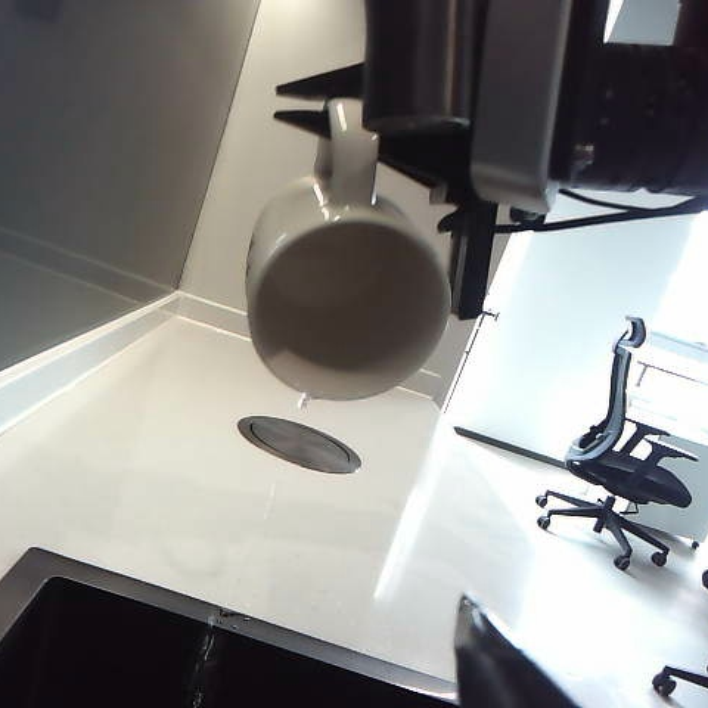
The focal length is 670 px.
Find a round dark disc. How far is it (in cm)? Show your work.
Location: (297, 443)
Edge pixels: (238, 422), (360, 466)
Apparent size = sqrt((360 - 238)**2 + (466 - 422)**2) = 130 px
Actual size ~ 16.5 cm
Depth = focal length * actual size / apparent size = 670 * 16.5 / 130 = 85.0 cm
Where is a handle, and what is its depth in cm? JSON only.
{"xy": [348, 137], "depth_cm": 27.8}
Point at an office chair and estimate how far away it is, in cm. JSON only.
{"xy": [614, 463], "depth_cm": 309.0}
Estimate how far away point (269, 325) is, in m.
0.308
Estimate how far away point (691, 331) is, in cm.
374.2
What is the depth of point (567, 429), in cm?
382.7
